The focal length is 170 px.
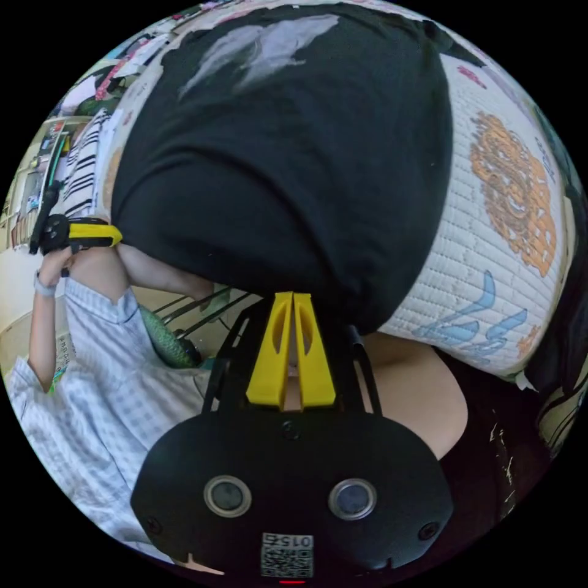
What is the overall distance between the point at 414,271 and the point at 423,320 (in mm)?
59

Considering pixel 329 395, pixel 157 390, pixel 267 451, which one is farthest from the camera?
pixel 157 390

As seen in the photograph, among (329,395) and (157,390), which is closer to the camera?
(329,395)

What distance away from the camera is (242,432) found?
0.044 m

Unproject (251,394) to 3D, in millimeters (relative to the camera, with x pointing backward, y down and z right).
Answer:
(-60, 37, -17)

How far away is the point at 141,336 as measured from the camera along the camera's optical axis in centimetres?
26.7

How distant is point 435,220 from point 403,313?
0.097 m

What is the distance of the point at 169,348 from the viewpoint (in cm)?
29.3

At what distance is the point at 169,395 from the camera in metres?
0.203

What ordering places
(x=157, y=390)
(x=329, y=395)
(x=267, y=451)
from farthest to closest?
(x=157, y=390) > (x=329, y=395) > (x=267, y=451)

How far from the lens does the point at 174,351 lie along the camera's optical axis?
0.971ft

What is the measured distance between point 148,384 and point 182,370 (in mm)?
71

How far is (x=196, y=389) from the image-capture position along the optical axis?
0.238 metres

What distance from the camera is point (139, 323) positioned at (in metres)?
0.273

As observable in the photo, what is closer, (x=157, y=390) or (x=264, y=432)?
(x=264, y=432)

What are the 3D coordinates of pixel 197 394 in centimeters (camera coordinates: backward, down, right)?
(-23.0, 15.3, -15.8)

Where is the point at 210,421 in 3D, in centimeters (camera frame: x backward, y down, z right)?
(-4.6, 4.1, -2.8)

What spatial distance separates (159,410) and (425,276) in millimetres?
373

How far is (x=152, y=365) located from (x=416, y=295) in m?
0.408

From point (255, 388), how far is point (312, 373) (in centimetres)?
2.4

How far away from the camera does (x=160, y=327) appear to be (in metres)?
0.295

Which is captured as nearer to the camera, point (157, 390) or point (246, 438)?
point (246, 438)

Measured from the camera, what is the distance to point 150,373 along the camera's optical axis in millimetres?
217
